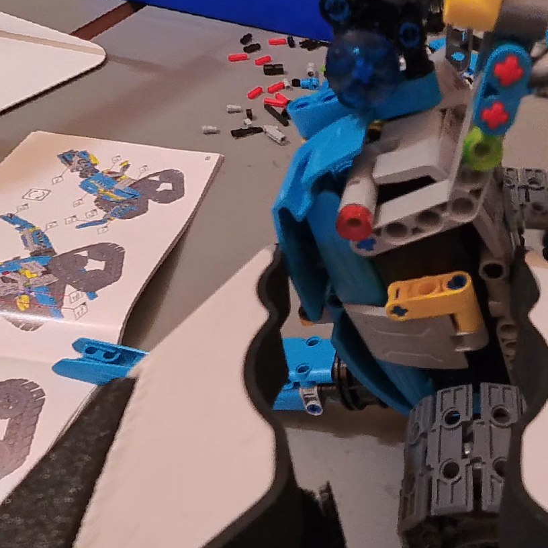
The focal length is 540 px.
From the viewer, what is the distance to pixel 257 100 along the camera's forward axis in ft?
1.497

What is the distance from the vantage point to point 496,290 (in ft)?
0.433

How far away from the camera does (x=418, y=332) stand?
142 mm

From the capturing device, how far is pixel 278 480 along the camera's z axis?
7.3 centimetres

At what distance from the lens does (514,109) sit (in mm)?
89

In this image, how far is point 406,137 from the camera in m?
0.122

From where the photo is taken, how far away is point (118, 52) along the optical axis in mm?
516

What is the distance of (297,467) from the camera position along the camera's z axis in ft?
0.755
